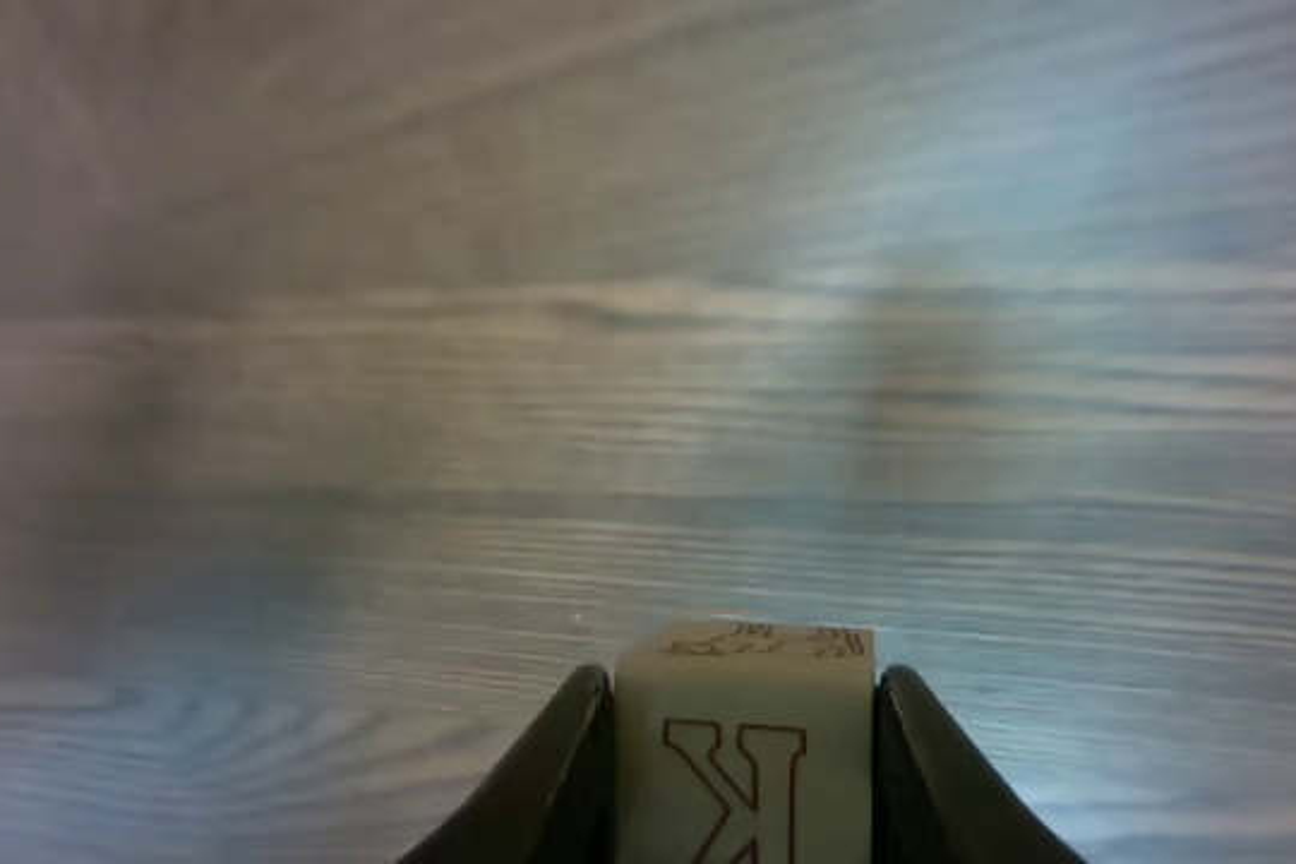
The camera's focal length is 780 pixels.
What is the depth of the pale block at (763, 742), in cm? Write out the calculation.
Actual size ≈ 2.8 cm
Edges: (618, 742), (870, 742)
Size in the image = 870 - 618 = 252 px
Distance = focal length × actual size / size in the image = 780 × 2.8 / 252 = 8.7 cm
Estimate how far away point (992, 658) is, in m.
0.245
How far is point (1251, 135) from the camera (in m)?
0.208
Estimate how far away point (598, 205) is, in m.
0.257
